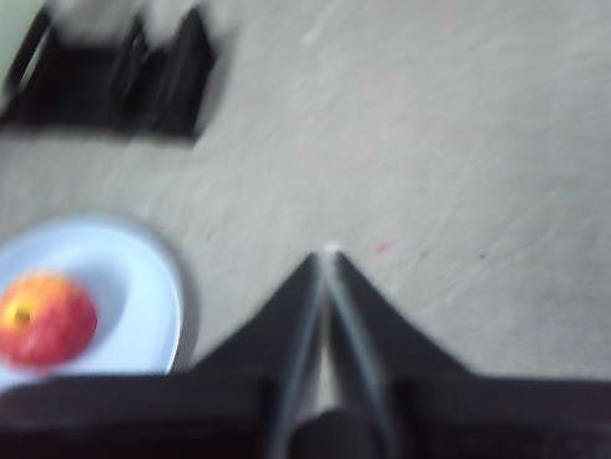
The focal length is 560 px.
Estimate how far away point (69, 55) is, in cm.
62.3
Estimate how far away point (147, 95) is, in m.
0.595
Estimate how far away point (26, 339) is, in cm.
40.8
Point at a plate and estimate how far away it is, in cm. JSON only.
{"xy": [137, 297], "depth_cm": 49.0}
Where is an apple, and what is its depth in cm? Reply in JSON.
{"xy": [39, 321], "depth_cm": 41.4}
